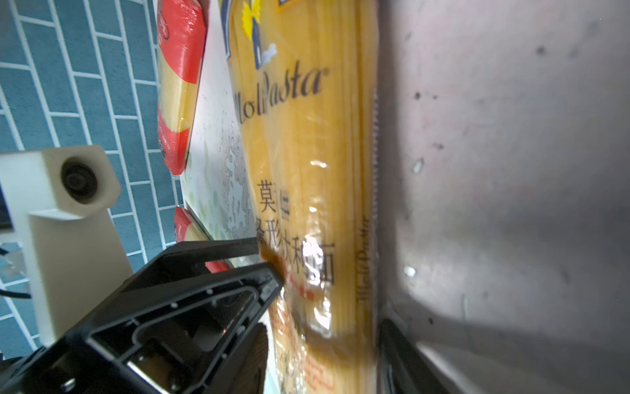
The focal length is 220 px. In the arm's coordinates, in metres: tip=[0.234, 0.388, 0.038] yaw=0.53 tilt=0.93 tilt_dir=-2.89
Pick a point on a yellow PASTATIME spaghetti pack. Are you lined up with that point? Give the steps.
Yellow PASTATIME spaghetti pack: pixel (300, 47)
Going straight down, the gripper lands at: (318, 333)
Offset right in the picture: about 0.000 m
Offset up in the picture: about 0.099 m
Picture right, in the arm's axes = (cos(yaw), sin(yaw)) = (cos(0.53), sin(0.53)) = (0.863, 0.506)
Picture up, in the arm's axes = (-sin(yaw), cos(yaw)) = (-0.506, 0.863)
Move = offset right * picture right + offset up * picture up = 0.000 * (0.863, 0.506) + 0.099 * (-0.506, 0.863) = (-0.050, 0.085) m
New position = tip + move = (0.234, 0.388) + (-0.050, 0.085) = (0.184, 0.473) m
Distance to move = sqrt((-0.050)^2 + 0.085^2) = 0.099 m
Lined up (within 0.02 m)? 0.099 >= 0.02, so no
